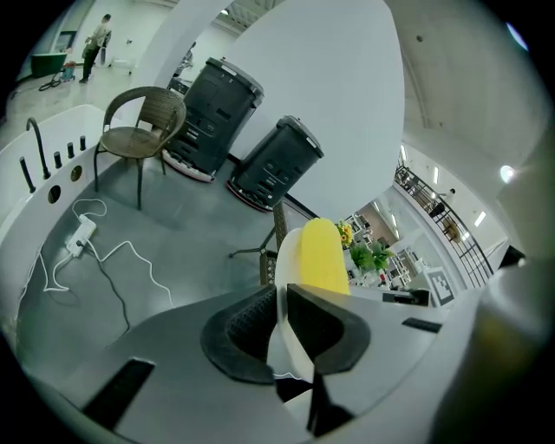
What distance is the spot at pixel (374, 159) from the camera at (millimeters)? It's about 2104 millimeters away.
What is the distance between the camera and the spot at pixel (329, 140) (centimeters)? Its depth is about 179.0 centimeters.
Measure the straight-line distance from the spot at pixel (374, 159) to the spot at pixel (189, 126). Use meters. My estimate is 2.943 meters.
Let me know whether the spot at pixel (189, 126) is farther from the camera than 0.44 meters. yes
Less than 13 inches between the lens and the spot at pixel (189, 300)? no
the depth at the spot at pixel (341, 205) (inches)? Estimated at 115.2 inches.
